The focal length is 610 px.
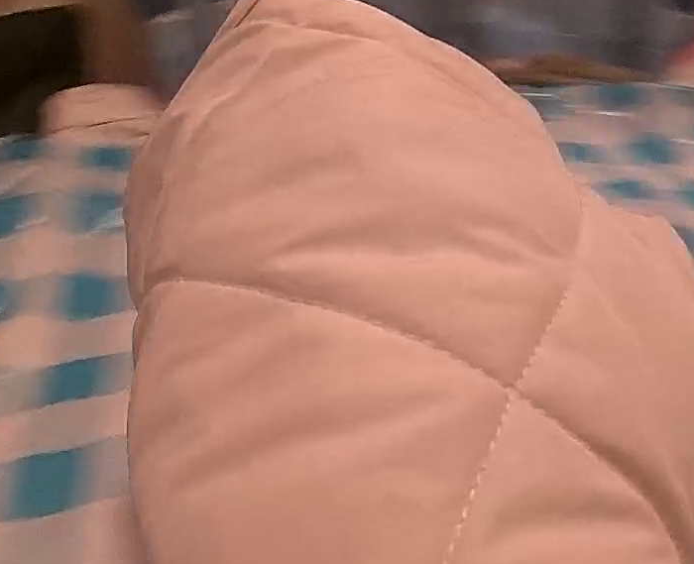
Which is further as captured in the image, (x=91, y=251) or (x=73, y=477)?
(x=91, y=251)

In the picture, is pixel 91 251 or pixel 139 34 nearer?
pixel 91 251

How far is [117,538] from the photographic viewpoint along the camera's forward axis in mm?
287

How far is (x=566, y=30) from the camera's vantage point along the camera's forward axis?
105.8 cm

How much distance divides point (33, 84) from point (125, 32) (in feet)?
0.80

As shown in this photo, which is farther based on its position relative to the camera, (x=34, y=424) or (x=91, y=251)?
(x=91, y=251)

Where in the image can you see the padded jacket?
(402, 446)

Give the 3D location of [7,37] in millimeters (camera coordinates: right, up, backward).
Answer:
(-491, 362, -727)

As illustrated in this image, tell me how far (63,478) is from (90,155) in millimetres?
471

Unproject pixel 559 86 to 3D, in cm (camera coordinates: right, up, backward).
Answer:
(29.6, 29.8, -84.2)

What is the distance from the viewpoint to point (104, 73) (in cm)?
93.7

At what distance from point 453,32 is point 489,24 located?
65mm

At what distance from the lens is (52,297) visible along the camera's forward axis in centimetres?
52.5

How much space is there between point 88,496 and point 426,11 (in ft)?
3.13

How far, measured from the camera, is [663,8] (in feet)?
3.50

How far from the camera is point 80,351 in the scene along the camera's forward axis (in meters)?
0.46

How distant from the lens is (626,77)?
34.39 inches

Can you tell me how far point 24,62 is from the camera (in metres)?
0.72
